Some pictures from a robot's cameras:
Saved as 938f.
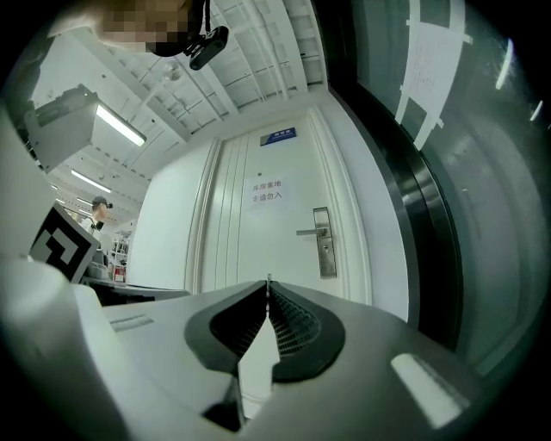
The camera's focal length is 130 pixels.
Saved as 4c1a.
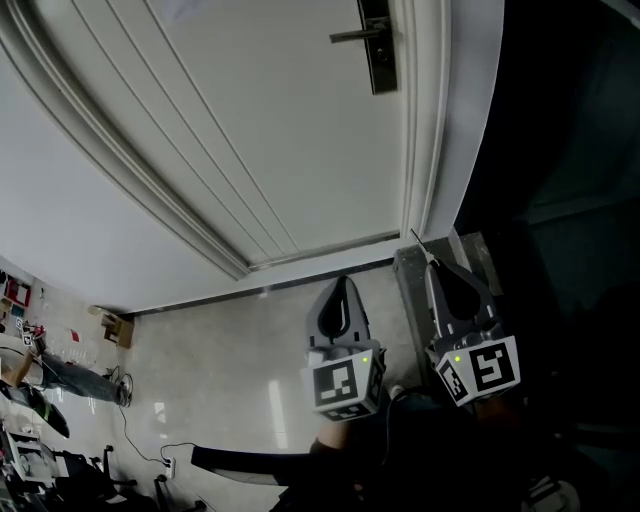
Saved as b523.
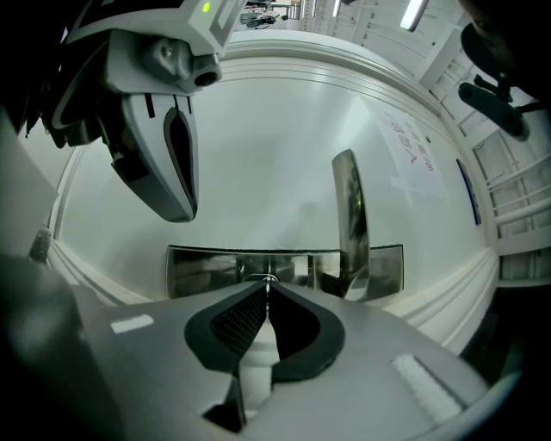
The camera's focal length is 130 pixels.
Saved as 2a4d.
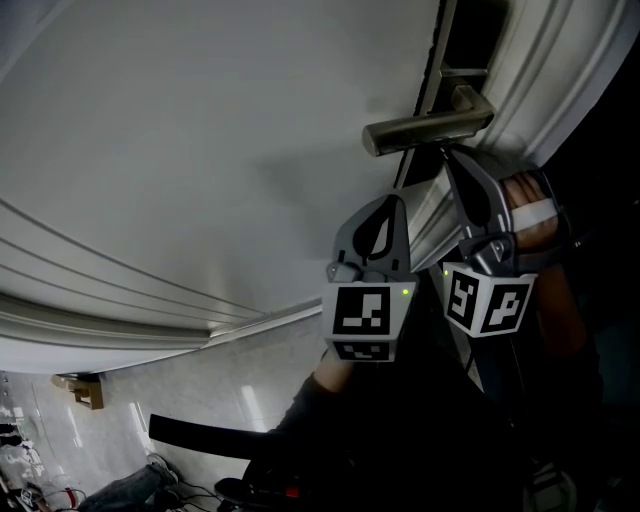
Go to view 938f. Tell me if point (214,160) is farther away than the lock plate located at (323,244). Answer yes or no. Yes.
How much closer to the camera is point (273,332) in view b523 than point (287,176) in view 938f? 644 millimetres.
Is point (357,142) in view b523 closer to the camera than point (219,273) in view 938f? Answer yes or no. Yes.
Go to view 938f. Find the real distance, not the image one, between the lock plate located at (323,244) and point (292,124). ~923 millimetres.
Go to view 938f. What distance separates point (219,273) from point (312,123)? ~1176 millimetres.
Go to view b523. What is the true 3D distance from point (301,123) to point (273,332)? ~306 millimetres.
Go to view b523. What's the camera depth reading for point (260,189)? ~169 millimetres.
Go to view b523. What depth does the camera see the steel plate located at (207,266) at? ~137 millimetres.
